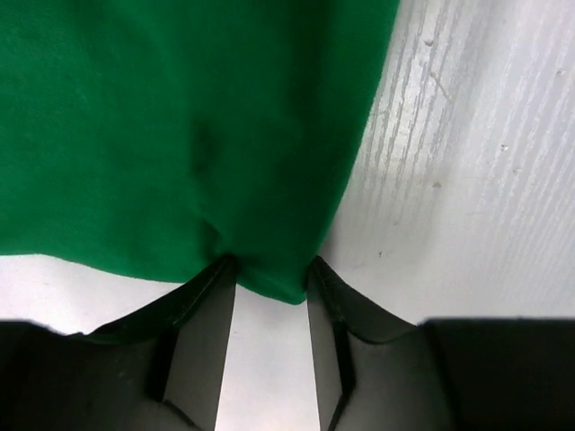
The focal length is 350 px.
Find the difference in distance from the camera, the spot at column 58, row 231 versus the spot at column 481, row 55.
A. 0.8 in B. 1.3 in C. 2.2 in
B.
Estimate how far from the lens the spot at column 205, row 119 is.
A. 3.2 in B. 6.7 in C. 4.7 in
C.
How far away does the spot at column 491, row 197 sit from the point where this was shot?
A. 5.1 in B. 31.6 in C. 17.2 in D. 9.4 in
A.
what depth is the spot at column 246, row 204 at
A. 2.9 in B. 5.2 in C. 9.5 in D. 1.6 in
B.
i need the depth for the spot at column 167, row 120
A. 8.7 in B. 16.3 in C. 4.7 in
C.
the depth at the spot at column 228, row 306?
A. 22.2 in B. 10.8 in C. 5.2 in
C.
